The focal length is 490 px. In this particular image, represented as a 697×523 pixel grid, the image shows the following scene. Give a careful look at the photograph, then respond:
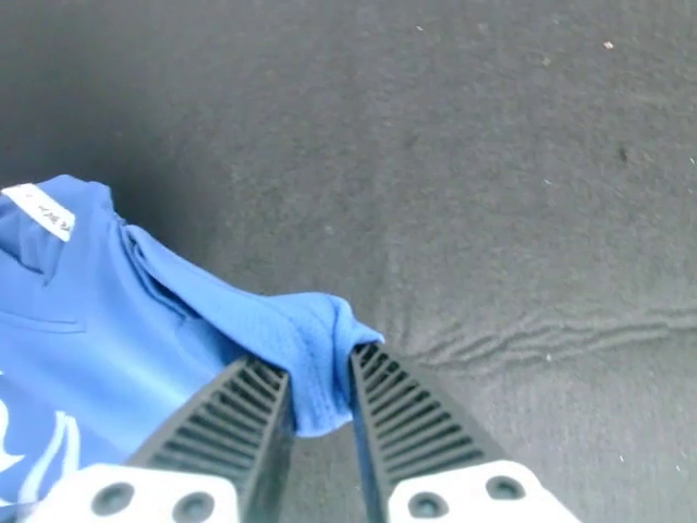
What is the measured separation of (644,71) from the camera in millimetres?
266

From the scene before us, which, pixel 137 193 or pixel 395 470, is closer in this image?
pixel 395 470

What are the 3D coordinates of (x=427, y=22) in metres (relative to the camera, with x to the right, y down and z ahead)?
(0.046, -0.125, 0.268)

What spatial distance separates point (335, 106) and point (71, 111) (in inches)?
5.55

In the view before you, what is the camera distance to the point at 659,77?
26.6 cm

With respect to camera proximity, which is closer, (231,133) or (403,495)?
(403,495)

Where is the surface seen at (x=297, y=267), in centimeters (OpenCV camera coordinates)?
(-2.4, 0.7, 26.4)

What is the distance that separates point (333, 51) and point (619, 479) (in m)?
0.28

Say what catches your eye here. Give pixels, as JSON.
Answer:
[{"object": "blue shirt", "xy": [131, 328]}]

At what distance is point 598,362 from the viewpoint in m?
0.26

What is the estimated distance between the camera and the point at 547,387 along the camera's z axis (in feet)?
0.86

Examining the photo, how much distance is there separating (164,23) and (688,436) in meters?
0.36

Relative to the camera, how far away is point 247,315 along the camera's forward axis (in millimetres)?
124

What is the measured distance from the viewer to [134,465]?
8.1 centimetres

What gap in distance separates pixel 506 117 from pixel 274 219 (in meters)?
0.14

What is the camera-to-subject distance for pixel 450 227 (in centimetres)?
26.5

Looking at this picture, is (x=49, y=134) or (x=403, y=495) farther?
(x=49, y=134)

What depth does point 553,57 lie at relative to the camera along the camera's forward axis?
0.875 feet
